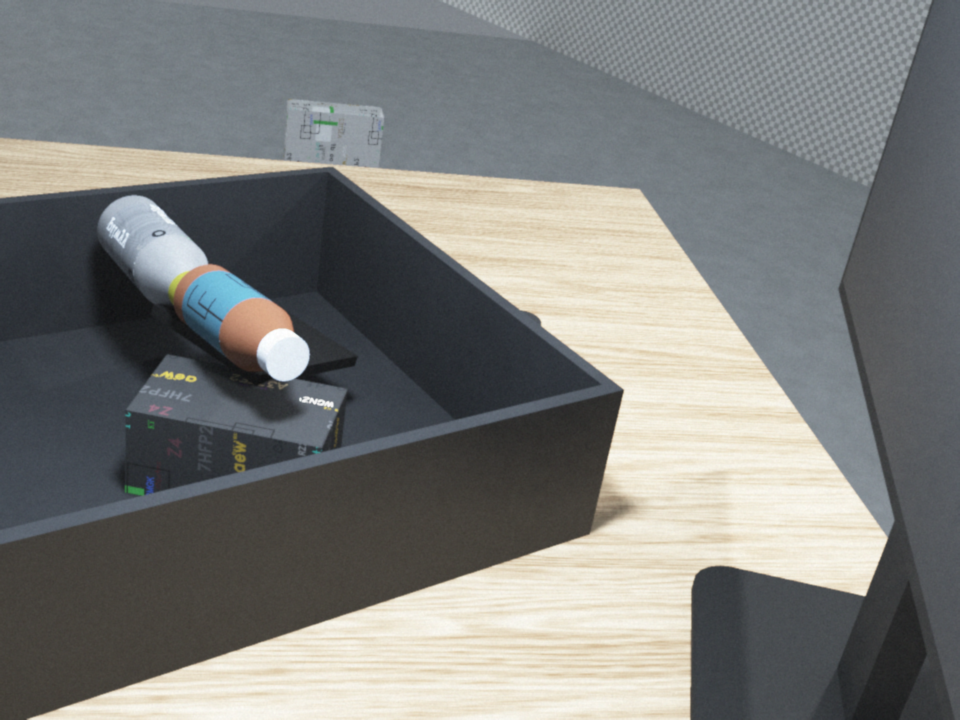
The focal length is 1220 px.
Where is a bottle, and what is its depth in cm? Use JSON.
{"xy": [240, 322], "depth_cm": 77.6}
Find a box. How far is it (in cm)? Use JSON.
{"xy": [222, 424], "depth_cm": 78.4}
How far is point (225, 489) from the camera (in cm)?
64.3
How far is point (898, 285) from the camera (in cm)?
76.3
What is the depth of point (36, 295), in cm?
95.7
